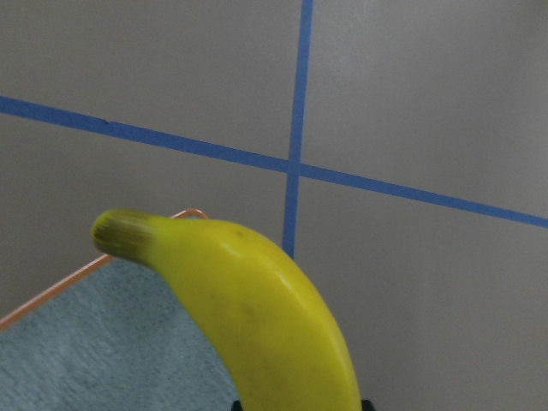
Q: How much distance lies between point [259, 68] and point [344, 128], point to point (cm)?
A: 8.4 cm
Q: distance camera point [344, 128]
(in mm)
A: 326 mm
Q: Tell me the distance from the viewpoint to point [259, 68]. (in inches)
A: 11.9 in
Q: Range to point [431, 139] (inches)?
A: 14.3 in
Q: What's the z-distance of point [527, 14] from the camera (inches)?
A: 17.7 in
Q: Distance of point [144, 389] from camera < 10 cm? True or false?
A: false
